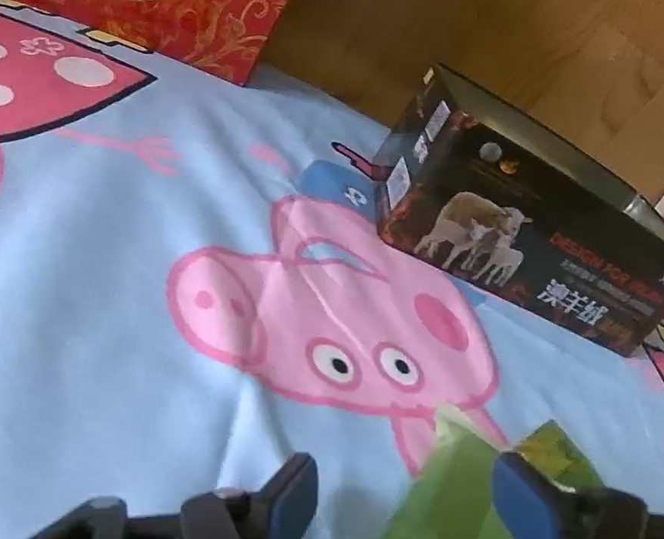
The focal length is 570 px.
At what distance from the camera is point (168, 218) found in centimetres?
23.1

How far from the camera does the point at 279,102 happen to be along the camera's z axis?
384 mm

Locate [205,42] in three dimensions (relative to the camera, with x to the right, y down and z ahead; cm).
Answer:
(-9.0, -15.7, 36.4)

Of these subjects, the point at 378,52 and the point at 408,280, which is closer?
the point at 408,280

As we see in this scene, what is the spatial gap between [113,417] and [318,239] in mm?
143

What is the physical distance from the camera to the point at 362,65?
0.468 metres

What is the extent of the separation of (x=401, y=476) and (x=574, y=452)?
0.300 feet

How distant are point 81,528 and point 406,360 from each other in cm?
16.8

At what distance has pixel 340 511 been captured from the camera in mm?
162

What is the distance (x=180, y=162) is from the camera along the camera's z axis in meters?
0.265

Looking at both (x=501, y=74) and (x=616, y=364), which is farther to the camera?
(x=501, y=74)

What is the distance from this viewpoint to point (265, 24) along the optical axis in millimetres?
357

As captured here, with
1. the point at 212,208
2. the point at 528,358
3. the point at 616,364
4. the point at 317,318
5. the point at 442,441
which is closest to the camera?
the point at 442,441

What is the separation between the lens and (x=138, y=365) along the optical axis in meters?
0.170

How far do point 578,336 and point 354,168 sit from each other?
0.175 m

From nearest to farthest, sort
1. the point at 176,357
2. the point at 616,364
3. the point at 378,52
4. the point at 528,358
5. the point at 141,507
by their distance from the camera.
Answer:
the point at 141,507, the point at 176,357, the point at 528,358, the point at 616,364, the point at 378,52

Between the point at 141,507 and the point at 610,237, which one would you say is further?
the point at 610,237

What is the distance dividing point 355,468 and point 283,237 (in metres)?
0.116

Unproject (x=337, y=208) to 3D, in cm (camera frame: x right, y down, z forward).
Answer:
(0.3, -3.2, 30.2)

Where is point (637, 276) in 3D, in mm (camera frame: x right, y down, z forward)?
(181, 1, 304)

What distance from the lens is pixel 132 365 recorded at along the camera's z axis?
169 millimetres

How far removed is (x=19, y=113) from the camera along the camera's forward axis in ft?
0.777

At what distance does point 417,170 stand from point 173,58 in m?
0.202
